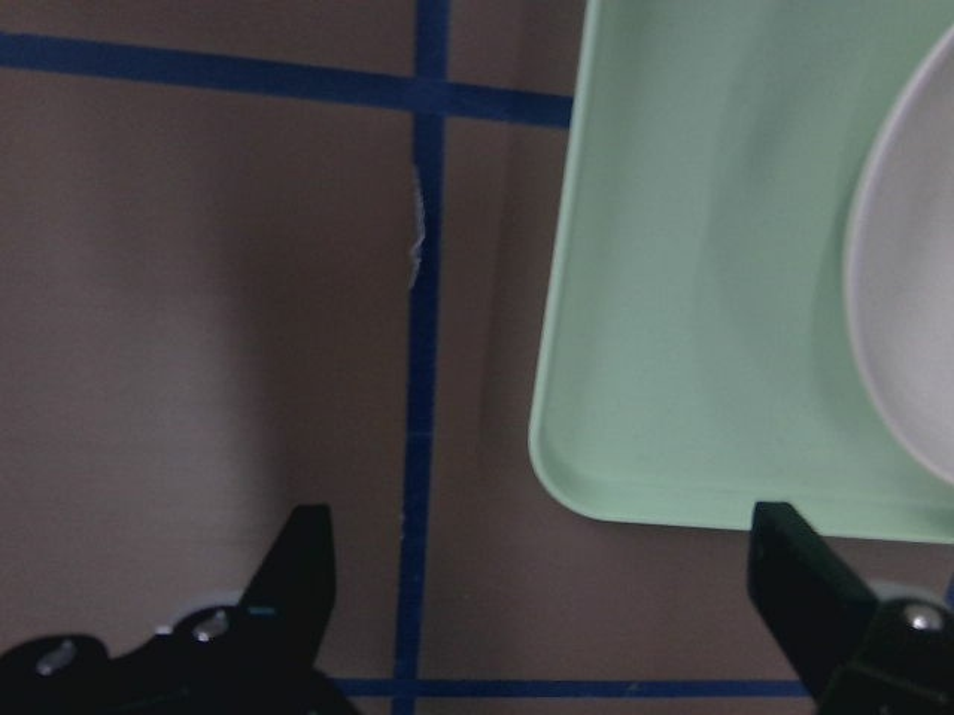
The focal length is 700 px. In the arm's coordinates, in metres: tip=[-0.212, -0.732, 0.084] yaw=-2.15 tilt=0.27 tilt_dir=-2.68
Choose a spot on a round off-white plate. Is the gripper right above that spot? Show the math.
Round off-white plate: at (899, 249)
Spot straight below the gripper: (468, 385)
Offset right in the picture ~ 0.153 m
Offset up in the picture ~ 0.040 m
Picture right, in the arm's axes = (cos(yaw), sin(yaw)) = (cos(-2.15), sin(-2.15)) = (-0.547, -0.837)
Picture up, in the arm's axes = (-sin(yaw), cos(yaw)) = (0.837, -0.547)
Move = offset right * picture right + offset up * picture up = 0.153 * (-0.547, -0.837) + 0.040 * (0.837, -0.547) = (-0.050, -0.150) m
Target = tip + move = (-0.212, -0.732) + (-0.050, -0.150) = (-0.262, -0.882) m
Distance to move = sqrt((-0.050)**2 + (-0.150)**2) = 0.158 m
Lined up (within 0.02 m)? 0.158 >= 0.02, so no
